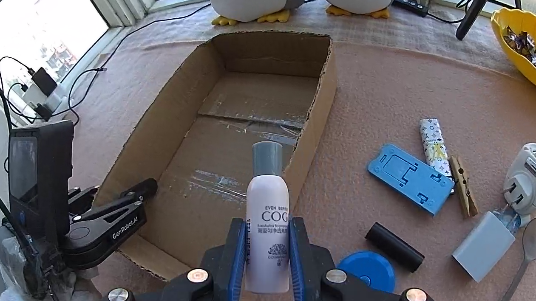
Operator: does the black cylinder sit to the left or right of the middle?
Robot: right
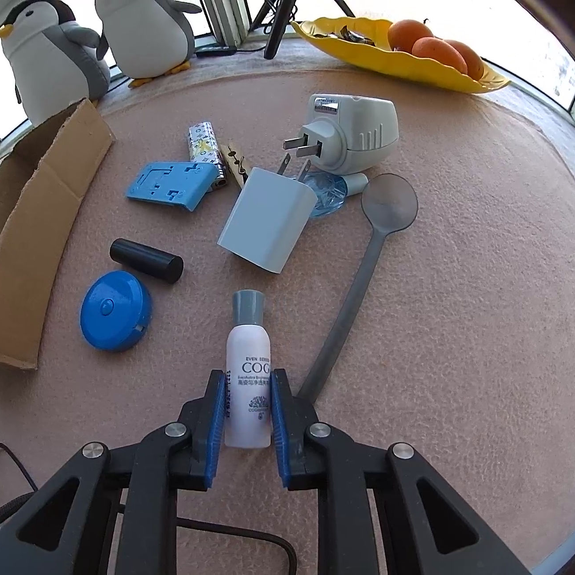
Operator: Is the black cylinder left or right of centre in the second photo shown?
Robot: left
